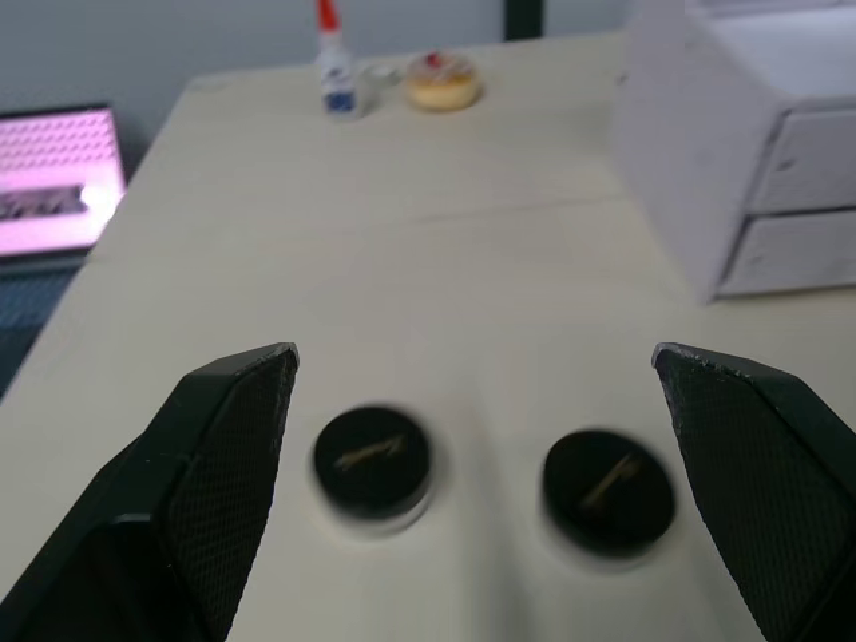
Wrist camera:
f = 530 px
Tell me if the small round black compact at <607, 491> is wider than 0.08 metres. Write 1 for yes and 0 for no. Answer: 0
